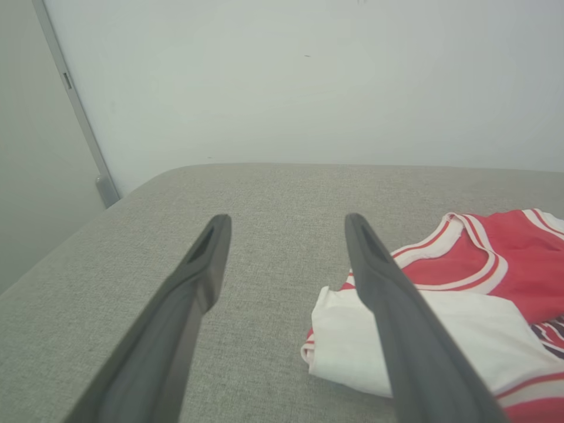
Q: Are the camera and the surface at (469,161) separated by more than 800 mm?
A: No.
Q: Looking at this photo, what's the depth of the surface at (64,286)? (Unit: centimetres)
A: About 30.0 cm from the camera.
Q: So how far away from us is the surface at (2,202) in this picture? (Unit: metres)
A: Looks like 0.607 m.
